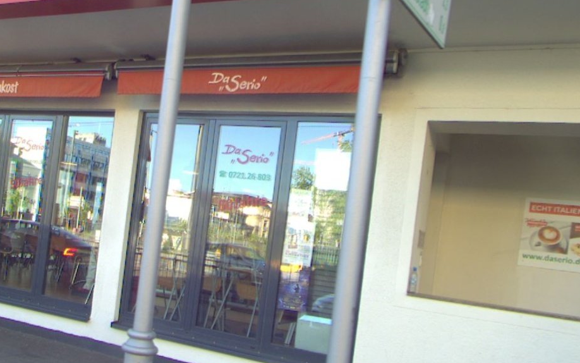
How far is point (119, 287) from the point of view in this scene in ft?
22.2

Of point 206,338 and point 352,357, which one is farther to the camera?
point 206,338

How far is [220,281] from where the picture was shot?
7.00 meters

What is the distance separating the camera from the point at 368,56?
7.62 ft

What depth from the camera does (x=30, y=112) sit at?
7.55 metres

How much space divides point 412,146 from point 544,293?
103 inches

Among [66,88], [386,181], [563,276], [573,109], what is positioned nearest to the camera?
[573,109]

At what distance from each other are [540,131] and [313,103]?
77.1 inches

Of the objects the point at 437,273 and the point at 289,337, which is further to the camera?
the point at 437,273

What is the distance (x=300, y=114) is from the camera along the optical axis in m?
6.32

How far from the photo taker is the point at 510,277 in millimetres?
7450

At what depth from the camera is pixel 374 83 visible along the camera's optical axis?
2327 mm

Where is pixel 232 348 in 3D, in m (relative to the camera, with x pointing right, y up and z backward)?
(-0.58, -1.61, -6.15)

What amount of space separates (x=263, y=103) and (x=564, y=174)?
11.2 ft

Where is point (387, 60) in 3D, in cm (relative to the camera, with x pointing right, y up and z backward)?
(33, 40, -235)

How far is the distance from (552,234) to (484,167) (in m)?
0.99

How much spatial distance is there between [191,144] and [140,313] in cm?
891

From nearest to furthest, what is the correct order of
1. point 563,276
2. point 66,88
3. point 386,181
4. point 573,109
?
point 573,109 < point 386,181 < point 66,88 < point 563,276

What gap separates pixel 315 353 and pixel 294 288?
2.08ft

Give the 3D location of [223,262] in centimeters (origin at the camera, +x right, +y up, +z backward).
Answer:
(-76, -87, -698)

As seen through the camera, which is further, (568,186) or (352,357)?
(568,186)

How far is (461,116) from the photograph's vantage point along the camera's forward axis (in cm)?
585

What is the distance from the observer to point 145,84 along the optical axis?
6.50 metres
